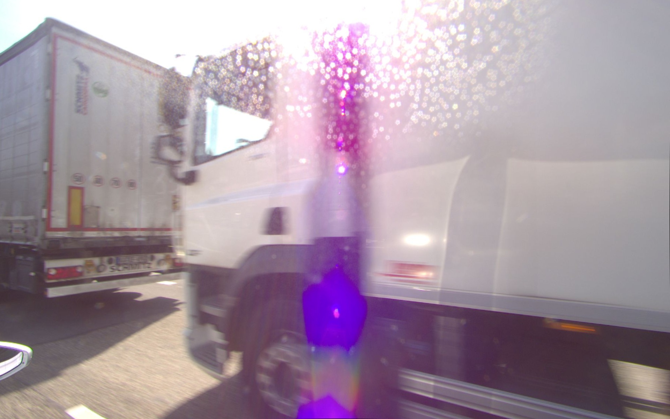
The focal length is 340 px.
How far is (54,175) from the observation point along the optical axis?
4.64 metres

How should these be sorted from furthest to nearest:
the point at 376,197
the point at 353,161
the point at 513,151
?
the point at 353,161 → the point at 376,197 → the point at 513,151

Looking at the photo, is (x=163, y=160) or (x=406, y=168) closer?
(x=406, y=168)

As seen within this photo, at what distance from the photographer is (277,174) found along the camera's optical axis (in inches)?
91.7

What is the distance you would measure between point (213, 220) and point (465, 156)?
1.88m

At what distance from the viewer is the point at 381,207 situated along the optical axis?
2.01m

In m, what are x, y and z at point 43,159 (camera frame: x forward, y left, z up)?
(4.58, 3.91, 0.73)

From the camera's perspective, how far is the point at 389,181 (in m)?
1.67

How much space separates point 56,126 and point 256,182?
3.97 metres

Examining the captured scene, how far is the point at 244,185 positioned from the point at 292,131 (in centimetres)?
55

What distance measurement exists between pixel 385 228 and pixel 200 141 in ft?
5.48

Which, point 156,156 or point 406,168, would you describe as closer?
point 406,168

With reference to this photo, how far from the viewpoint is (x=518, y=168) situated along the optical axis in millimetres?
1697

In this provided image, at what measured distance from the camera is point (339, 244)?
2.40 metres

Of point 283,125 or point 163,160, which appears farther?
point 163,160

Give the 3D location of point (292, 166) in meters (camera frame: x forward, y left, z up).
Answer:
(2.28, 0.29, 0.32)

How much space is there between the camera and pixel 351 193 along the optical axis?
2.24 m

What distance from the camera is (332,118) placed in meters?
2.22

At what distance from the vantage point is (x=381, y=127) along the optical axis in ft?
6.58

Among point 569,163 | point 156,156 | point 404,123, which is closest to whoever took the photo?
point 569,163

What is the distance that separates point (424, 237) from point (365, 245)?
28.4 inches

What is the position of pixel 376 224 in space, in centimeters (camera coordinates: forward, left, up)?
(202, -24, -5)

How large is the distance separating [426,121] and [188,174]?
199 centimetres
